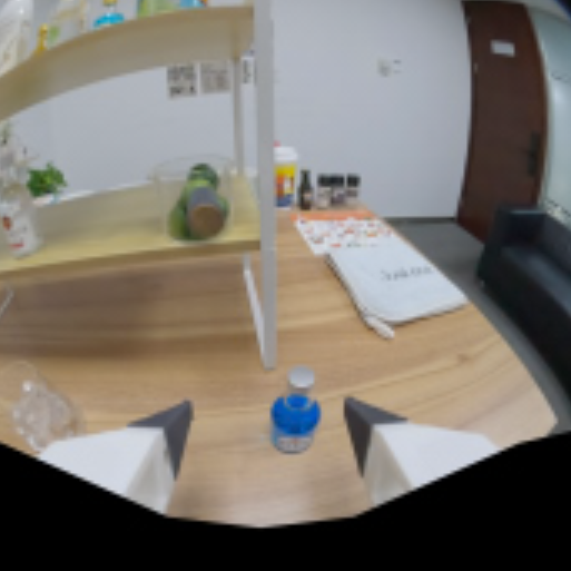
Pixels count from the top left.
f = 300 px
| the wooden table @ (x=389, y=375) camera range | 0.306 metres |
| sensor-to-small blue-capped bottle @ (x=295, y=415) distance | 0.206 metres |
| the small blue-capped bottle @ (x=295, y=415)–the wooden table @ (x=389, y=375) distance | 0.148 metres |
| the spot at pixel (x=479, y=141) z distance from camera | 2.027 metres |
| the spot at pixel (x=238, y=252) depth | 0.219 metres |
